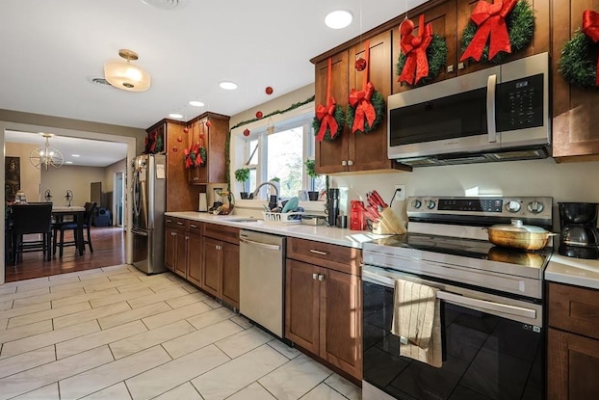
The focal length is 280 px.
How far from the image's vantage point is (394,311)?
134cm

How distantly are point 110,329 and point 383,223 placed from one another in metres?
2.43

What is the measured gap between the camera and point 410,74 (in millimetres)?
1646

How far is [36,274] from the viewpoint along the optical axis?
4.06m

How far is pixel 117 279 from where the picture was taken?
3831 mm

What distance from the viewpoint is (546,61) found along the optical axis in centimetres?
124

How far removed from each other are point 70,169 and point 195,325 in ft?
39.5

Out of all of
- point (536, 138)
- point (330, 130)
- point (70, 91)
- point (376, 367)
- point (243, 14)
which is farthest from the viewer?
point (70, 91)

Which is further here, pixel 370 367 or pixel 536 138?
pixel 370 367

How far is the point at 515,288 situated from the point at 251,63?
7.83 feet

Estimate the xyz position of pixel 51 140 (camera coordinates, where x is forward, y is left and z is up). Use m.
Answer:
(6.39, 5.61, 1.35)

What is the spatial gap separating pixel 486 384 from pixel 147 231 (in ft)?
13.4

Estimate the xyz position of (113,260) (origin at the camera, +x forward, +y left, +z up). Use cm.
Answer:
(492, 325, -106)

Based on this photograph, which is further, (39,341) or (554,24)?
(39,341)

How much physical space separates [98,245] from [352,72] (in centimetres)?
693

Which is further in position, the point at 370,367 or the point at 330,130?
the point at 330,130

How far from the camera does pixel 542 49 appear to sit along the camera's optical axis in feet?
4.19

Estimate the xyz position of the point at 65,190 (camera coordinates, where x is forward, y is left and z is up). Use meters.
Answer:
(10.90, 9.05, 0.37)

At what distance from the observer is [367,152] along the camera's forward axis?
6.42 feet

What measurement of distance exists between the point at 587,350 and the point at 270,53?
246 centimetres

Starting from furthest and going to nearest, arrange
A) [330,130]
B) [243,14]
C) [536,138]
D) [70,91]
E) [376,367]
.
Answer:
[70,91], [330,130], [243,14], [376,367], [536,138]

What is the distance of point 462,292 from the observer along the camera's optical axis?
1173 millimetres

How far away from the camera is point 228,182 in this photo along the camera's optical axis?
399cm
